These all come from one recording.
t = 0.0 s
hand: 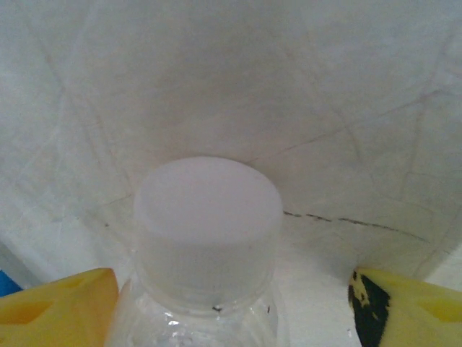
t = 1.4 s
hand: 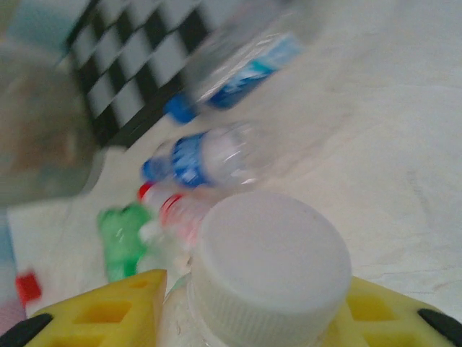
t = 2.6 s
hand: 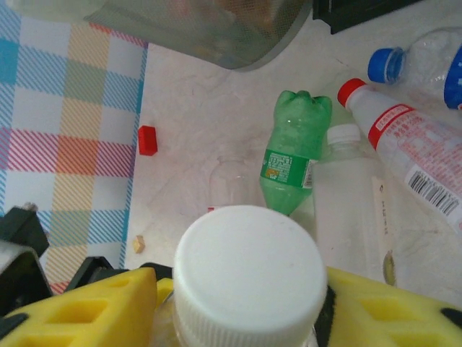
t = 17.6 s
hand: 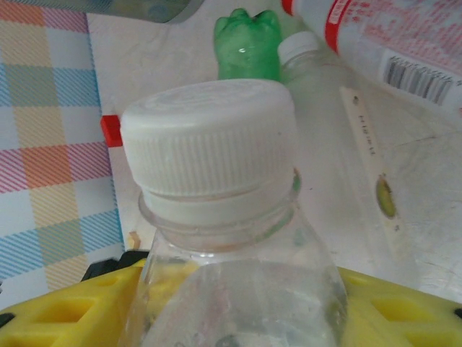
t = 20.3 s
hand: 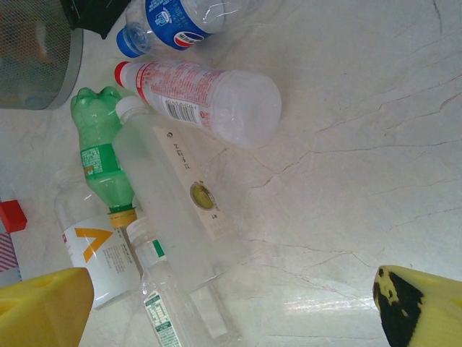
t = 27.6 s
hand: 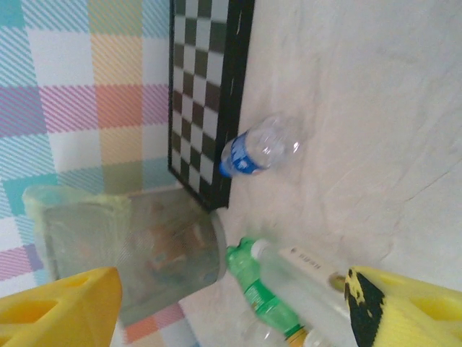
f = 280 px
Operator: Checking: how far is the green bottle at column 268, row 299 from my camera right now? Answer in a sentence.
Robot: It's about 36.8cm away.
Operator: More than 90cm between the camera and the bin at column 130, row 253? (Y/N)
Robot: N.
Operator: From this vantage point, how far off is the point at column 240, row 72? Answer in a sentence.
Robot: The depth is 39.5cm.
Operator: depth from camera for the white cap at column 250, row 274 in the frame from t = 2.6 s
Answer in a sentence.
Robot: It's 6.5cm away.
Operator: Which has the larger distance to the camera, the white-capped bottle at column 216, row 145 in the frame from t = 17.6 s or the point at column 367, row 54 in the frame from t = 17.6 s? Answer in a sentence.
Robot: It's the point at column 367, row 54 in the frame from t = 17.6 s.
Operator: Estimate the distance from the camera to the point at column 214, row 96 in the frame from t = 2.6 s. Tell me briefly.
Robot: Somewhere near 48.6cm.
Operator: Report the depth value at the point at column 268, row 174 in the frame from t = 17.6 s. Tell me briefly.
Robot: Roughly 6.4cm from the viewpoint.
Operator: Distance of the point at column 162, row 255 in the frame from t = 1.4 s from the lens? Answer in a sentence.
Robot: I'd estimate 30.4cm.
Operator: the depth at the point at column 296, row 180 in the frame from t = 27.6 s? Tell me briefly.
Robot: Approximately 35.6cm.
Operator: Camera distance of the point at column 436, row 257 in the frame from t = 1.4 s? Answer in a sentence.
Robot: Its depth is about 20.5cm.
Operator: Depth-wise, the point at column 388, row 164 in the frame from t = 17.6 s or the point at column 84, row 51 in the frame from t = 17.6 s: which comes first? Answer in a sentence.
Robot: The closer one is the point at column 388, row 164 in the frame from t = 17.6 s.
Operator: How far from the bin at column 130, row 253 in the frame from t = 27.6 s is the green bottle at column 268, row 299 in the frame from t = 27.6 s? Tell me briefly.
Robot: 22.6cm
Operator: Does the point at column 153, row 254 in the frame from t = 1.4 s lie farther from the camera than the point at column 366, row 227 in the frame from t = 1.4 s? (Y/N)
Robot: Y.
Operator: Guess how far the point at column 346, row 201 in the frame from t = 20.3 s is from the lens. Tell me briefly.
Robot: 22.0cm, roughly.
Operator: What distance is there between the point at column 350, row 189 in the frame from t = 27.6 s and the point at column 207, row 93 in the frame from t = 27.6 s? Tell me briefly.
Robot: Best guess: 24.4cm.
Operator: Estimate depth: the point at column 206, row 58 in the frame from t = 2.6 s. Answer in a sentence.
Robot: It's 39.9cm away.
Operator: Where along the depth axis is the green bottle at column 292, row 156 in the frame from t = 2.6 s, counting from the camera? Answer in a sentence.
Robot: I'd say 29.4cm.
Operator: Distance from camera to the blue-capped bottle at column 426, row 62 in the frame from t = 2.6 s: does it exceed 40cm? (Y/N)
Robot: N.
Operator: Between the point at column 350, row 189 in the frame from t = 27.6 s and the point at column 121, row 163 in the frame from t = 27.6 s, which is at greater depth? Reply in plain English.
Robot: the point at column 121, row 163 in the frame from t = 27.6 s
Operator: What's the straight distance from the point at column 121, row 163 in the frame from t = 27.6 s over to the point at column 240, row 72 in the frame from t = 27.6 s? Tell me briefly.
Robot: Somewhere around 36.4cm.
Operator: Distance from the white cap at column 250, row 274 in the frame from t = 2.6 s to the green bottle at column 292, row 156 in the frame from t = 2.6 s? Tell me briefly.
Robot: Around 24.1cm, point to point.
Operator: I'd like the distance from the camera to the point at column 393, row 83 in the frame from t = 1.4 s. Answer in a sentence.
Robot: The point at column 393, row 83 in the frame from t = 1.4 s sits about 21.5cm away.
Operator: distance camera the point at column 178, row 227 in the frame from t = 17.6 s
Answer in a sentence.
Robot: I'd say 6.7cm.
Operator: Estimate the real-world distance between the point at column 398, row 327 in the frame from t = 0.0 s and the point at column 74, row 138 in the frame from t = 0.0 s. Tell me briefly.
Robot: ~9.9cm
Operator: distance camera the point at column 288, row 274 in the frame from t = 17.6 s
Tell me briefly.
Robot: Estimated at 6.5cm.
